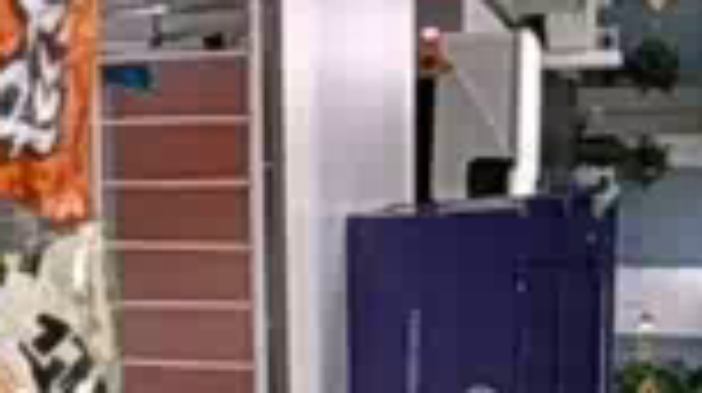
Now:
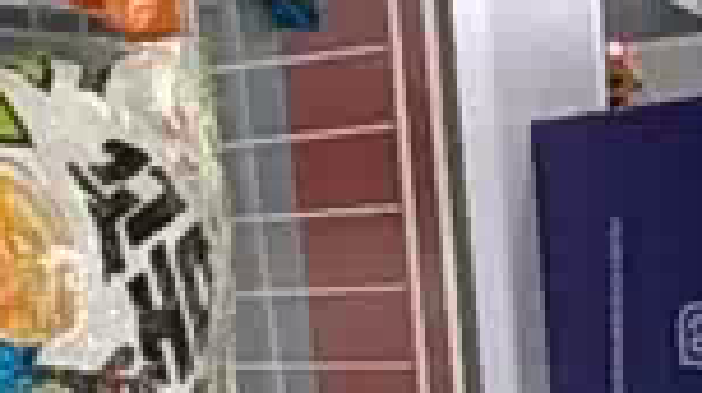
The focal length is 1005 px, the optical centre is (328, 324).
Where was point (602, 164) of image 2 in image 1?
[405, 257]
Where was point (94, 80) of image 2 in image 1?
[30, 263]
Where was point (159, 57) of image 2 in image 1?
[76, 242]
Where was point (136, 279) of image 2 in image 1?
out of view
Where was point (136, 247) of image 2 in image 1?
out of view
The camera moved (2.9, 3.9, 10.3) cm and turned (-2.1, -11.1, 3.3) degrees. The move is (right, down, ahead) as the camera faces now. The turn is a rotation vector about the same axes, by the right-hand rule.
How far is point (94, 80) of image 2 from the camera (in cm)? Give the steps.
Match in image 1: (30, 263)
Lens distortion: small
Corrected for the turn = (30, 263) rotated by (2.1, 11.1, -3.3) degrees = (228, 240)
Disparity in y = 240 - 80 = 160 px
Pixels from centre = 240 - 324 = -84 px
Depth = (focal length × move down - pixels from centre × move ahead) / disparity = (1005 × 3.9 - (-84) × 10.3) / 160 = (3919.5 - (-865.2)) / 160 = 4784.7 / 160 = 29.9 cm
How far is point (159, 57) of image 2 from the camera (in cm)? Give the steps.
Match in image 1: (76, 242)
Lens distortion: small
Corrected for the turn = (76, 242) rotated by (2.1, 11.1, -3.3) degrees = (270, 216)
Disparity in y = 216 - 57 = 159 px
Pixels from centre = 216 - 324 = -108 px
Depth = (focal length × move down - pixels from centre × move ahead) / disparity = (1005 × 3.9 - (-108) × 10.3) / 159 = (3919.5 - (-1112.4)) / 159 = 5031.9 / 159 = 31.6 cm
